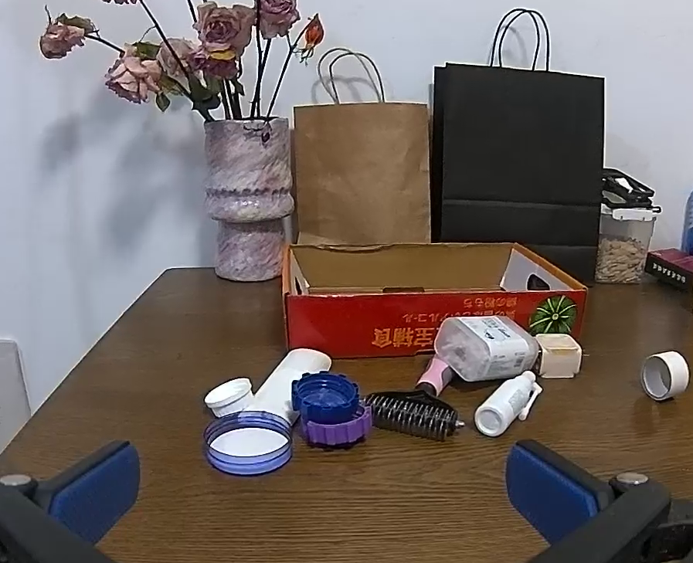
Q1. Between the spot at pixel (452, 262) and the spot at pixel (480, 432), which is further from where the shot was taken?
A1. Measured from the camera, the farther of the spot at pixel (480, 432) and the spot at pixel (452, 262) is the spot at pixel (452, 262).

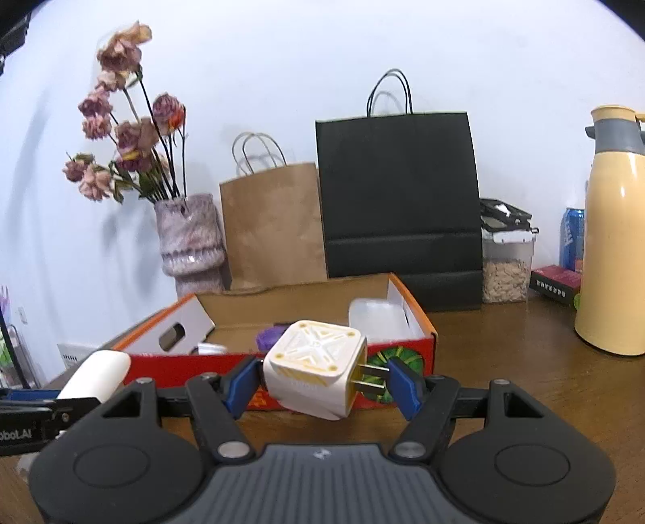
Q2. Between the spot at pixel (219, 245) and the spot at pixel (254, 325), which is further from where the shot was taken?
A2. Measured from the camera, the farther of the spot at pixel (254, 325) and the spot at pixel (219, 245) is the spot at pixel (219, 245).

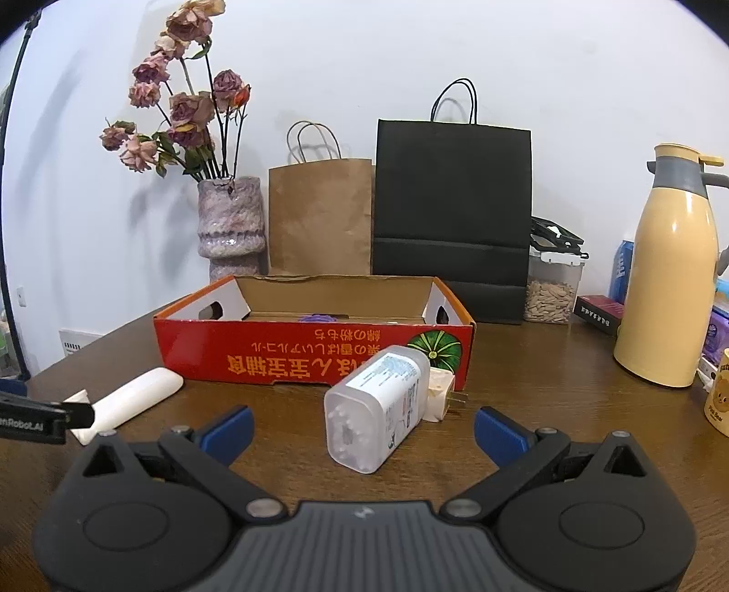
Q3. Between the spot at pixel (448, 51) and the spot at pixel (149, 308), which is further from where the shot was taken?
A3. Measured from the camera, the farther of the spot at pixel (149, 308) and the spot at pixel (448, 51) is the spot at pixel (149, 308).

